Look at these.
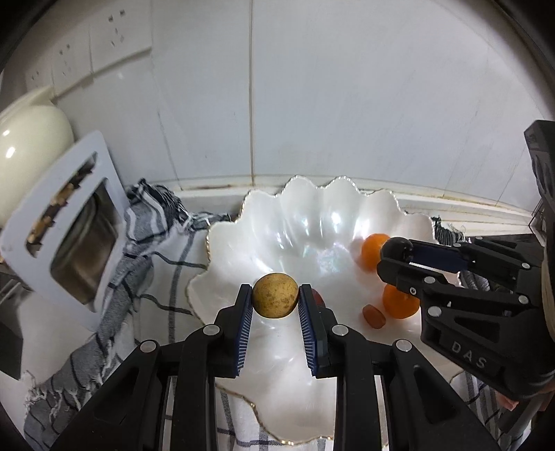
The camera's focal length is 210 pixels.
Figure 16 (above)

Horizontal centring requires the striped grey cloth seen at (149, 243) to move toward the right.
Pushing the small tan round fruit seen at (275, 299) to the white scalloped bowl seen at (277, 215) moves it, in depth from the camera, farther
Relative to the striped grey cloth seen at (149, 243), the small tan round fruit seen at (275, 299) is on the right in the image.
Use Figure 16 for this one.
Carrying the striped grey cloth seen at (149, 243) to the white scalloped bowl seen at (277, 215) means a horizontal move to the right in the frame.
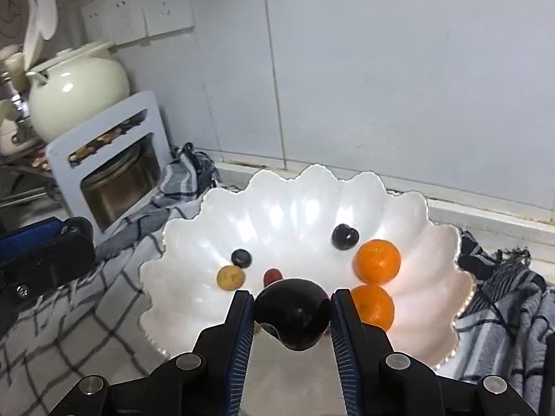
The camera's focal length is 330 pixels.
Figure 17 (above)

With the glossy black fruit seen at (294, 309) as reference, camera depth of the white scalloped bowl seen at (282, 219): farther.
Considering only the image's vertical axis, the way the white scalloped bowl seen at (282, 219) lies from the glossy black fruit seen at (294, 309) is up.
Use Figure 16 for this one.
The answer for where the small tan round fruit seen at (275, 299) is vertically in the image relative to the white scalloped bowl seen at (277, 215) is down.
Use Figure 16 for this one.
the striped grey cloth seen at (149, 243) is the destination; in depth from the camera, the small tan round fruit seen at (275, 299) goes farther
